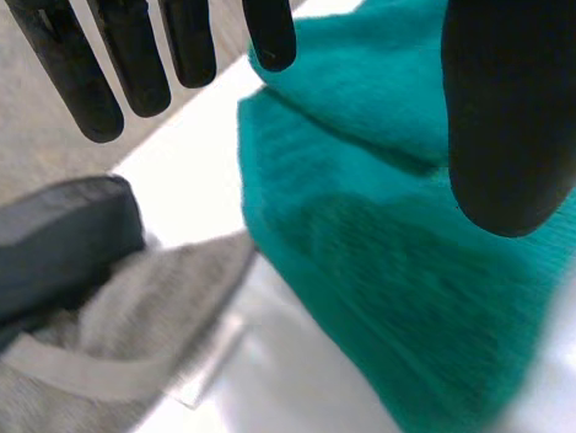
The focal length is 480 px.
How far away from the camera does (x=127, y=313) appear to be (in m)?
0.264

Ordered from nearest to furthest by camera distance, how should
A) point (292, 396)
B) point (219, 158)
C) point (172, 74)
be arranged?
point (292, 396) < point (219, 158) < point (172, 74)

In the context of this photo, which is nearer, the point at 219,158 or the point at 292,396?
the point at 292,396

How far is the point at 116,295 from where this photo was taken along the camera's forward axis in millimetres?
275

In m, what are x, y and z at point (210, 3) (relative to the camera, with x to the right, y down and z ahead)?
(-0.107, -0.295, 0.646)

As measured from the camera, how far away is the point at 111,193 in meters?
0.304

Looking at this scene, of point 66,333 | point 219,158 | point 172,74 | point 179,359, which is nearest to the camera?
point 179,359

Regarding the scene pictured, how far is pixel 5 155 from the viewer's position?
1.861ft

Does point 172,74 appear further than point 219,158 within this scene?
Yes

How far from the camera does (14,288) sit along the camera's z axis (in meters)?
0.261

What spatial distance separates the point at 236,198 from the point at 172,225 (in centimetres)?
6.4

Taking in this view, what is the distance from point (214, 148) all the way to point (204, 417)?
11.35 inches

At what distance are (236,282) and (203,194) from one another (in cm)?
13.8

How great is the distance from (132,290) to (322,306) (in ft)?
0.404

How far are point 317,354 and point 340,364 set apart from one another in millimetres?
12

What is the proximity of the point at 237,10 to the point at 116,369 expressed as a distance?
57.1cm

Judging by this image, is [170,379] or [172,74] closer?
[170,379]

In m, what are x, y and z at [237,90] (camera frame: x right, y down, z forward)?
(-0.058, -0.145, 0.546)

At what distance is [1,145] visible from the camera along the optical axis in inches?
22.15

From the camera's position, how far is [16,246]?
28.3 centimetres

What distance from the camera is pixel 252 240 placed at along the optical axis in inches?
10.51

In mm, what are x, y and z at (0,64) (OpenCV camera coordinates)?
(-340, -179, 541)

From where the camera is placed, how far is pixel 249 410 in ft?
0.626
